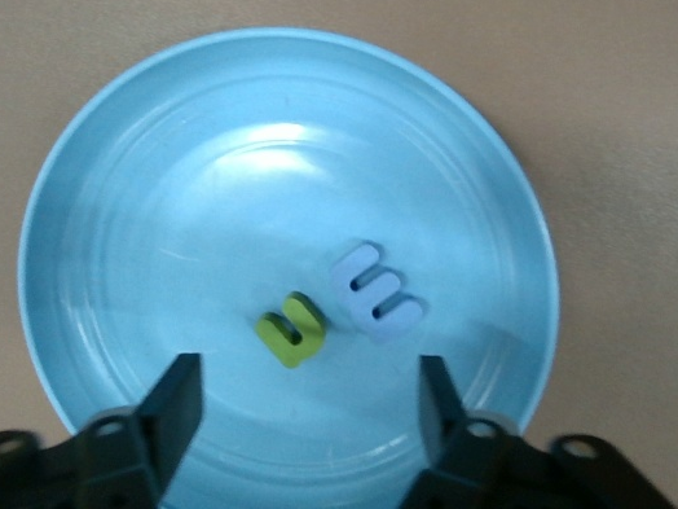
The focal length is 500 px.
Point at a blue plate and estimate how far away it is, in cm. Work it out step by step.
Location: (208, 191)
Edge pixels: (20, 268), (555, 268)
Span in the image = 555 - 20 = 535 px
Physical span: about 19.4 cm
Distance = focal length * physical span / span in the image = 500 * 19.4 / 535 = 18.1 cm
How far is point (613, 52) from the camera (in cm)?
18.2
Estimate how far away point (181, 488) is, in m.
0.205
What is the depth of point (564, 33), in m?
0.182
